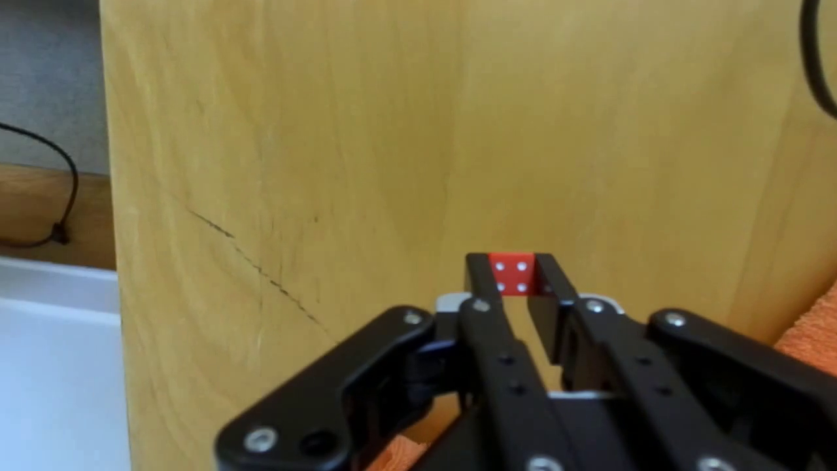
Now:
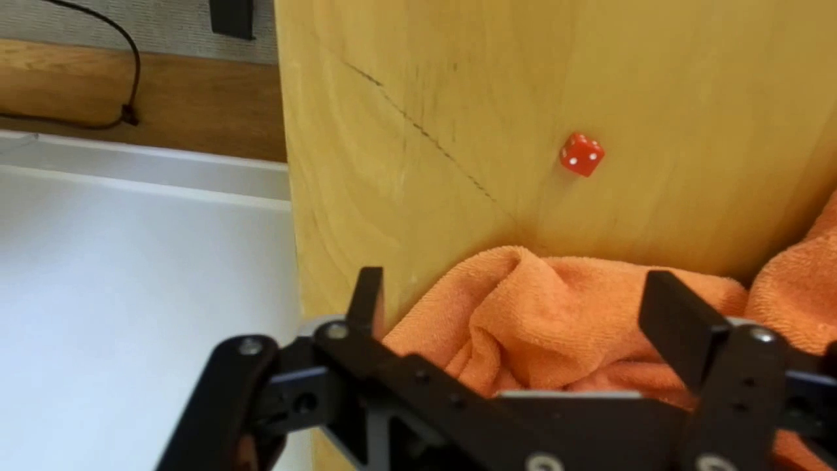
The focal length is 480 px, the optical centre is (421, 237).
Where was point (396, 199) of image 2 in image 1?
[252, 368]
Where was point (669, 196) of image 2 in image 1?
hidden
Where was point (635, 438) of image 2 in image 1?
on the gripper
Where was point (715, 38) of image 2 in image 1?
[597, 202]
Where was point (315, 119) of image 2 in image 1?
[154, 271]
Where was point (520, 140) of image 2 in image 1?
[395, 303]
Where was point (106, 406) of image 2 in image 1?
out of view
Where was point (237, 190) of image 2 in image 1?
hidden
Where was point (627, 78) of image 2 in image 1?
[508, 239]
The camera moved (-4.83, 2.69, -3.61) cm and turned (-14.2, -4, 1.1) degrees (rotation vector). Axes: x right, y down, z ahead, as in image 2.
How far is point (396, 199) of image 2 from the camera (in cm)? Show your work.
Same point in image 1: (252, 368)
Lens distortion: small
With the camera's turn undone = (252, 368) rotated by (14.2, 4, -1.1) degrees = (295, 247)
Disparity in x = 295 - 396 = -101 px
Pixels from centre = 295 - 421 = -126 px
Depth = (focal length · move right - pixels from centre · move ahead) / disparity = (480 · (-4.83) - (-126) · (-3.61)) / (-101) = (-2318.4 - 454.86) / (-101) = -2773.26 / (-101) = 27.5 cm
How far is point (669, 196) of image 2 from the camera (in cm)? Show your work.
Same point in image 1: hidden, so can't triangulate
Estimated depth ≈ 25.5 cm
